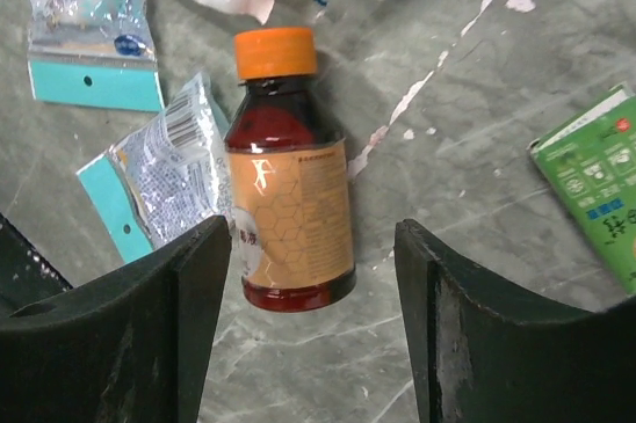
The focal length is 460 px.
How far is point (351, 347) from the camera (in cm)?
20.7
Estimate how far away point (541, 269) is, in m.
0.171
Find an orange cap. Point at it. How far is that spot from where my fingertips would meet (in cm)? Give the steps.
Where the fingertips would meet: at (319, 222), depth ≈ 14.9 cm
Orange cap: at (276, 53), depth ≈ 15.3 cm
Forward = object depth − fingertip depth = 15.3 − 14.9 = 0.4 cm
Right of the fingertips ≈ -1.4 cm
Down from the fingertips ≈ -5.6 cm
Total distance = √(forward² + right² + down²) = √(0.4² + (-1.4)² + (-5.6)²) = 5.8 cm
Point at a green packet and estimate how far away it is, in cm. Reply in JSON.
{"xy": [622, 187], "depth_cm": 13.7}
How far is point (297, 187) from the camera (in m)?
0.153
